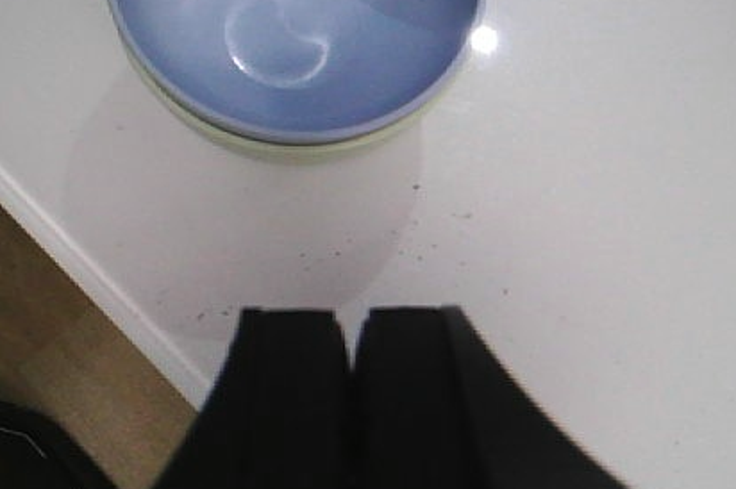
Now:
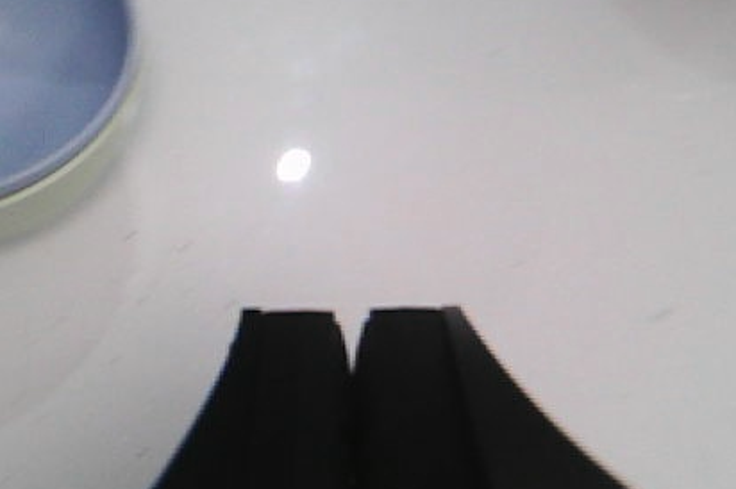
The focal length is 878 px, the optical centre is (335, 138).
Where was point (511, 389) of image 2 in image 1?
on the gripper
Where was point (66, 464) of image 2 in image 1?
hidden
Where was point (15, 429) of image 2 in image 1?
hidden
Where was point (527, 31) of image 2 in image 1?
out of view
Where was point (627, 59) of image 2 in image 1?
out of view
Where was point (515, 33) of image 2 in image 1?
out of view
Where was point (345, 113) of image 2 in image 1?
[657, 118]
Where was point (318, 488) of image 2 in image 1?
on the gripper
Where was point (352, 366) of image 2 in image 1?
on the gripper
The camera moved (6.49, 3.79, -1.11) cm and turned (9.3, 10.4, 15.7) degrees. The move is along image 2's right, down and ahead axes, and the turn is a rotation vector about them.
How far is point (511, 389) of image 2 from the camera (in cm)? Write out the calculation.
In image 1: it moves with the camera, so can't triangulate
Estimated depth: about 9.5 cm
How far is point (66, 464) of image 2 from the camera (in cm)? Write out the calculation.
In image 1: hidden, so can't triangulate
Estimated depth: about 31.4 cm
